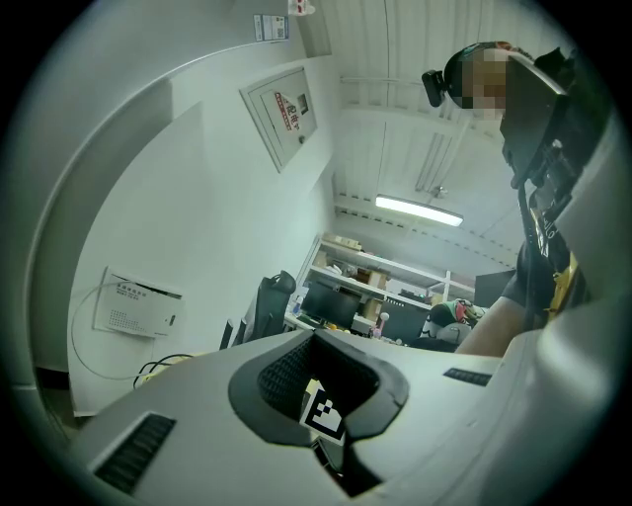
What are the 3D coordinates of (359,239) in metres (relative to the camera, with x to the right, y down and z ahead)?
(0.924, -0.262, 2.971)

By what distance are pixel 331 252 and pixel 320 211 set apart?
709 mm

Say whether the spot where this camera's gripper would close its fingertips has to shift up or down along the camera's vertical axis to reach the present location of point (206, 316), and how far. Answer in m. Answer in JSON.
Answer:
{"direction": "down", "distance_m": 0.270}

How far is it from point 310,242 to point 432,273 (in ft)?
8.101

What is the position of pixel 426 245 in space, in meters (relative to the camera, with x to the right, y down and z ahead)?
(2.200, -0.136, 2.551)

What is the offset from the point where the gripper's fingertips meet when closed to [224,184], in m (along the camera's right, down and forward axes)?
(-0.382, -0.337, 0.424)

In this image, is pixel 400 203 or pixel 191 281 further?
pixel 400 203

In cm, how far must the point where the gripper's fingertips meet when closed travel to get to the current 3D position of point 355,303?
166.8

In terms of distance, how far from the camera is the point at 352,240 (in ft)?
6.939

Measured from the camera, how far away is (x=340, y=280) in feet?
6.965

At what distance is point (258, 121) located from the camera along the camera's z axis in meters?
0.531

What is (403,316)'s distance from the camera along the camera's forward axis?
1.312 m

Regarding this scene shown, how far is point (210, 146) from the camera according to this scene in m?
0.414

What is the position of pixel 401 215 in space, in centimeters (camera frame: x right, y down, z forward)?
(151.4, -63.9, 235.7)

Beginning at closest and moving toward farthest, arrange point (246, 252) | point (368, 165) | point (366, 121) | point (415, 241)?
point (246, 252)
point (366, 121)
point (368, 165)
point (415, 241)

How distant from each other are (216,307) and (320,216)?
1889 millimetres

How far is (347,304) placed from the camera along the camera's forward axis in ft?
5.348

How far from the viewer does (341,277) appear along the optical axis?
2.058 metres

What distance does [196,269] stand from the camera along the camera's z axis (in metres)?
0.524

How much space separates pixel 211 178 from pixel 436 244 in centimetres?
349.3

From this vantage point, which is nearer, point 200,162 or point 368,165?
point 200,162

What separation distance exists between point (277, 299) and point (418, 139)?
7.325 feet

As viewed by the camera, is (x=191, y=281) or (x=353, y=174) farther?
(x=353, y=174)

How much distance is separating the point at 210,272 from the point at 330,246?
5.873 ft

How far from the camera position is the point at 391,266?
1.989 metres

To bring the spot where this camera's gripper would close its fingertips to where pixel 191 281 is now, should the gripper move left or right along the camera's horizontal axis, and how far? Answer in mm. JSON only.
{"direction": "left", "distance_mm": 523}

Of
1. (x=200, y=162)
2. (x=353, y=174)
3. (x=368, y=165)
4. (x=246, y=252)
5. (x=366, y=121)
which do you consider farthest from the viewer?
(x=353, y=174)
